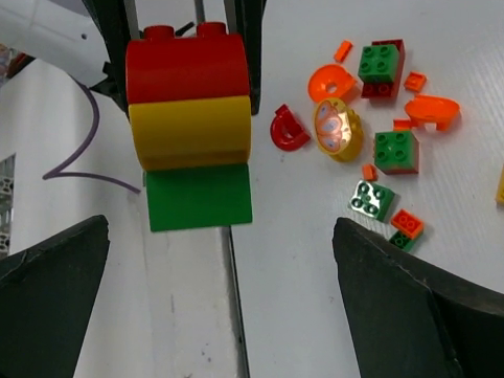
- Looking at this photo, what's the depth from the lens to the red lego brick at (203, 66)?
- Its depth is about 11 cm.
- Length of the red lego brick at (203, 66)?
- 3 cm or so.
